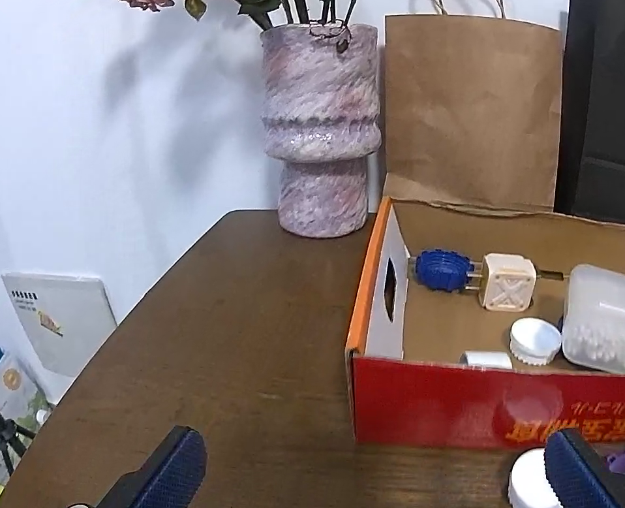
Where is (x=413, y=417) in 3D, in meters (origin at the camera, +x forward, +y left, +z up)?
(0.189, -0.051, -0.083)

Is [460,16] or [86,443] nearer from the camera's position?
[86,443]

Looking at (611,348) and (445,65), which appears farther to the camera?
(445,65)

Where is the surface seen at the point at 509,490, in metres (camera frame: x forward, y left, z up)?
(0.162, -0.099, -0.120)

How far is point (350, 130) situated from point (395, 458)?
1.017ft

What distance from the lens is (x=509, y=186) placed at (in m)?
0.404

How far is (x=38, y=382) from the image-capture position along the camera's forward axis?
1033mm

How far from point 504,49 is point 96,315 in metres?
0.867

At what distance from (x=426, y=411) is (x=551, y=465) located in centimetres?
10.2

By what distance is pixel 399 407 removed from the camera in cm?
18.7

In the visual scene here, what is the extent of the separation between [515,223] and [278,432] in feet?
0.929

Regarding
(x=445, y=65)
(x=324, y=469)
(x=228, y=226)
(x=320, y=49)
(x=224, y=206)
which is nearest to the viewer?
(x=324, y=469)

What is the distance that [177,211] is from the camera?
621mm

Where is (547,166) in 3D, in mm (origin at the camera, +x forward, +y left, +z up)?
(386, -255, 107)

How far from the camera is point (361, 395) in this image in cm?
18.9

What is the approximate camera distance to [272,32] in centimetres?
35.8

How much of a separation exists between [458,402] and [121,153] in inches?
24.55

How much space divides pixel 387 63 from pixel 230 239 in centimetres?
27.5

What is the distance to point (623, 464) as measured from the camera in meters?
0.146

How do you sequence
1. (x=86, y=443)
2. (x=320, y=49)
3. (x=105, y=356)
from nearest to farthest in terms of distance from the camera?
(x=86, y=443)
(x=105, y=356)
(x=320, y=49)

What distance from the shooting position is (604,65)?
292 millimetres

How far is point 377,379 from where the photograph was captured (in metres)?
0.180

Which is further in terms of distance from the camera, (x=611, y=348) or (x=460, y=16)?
(x=460, y=16)
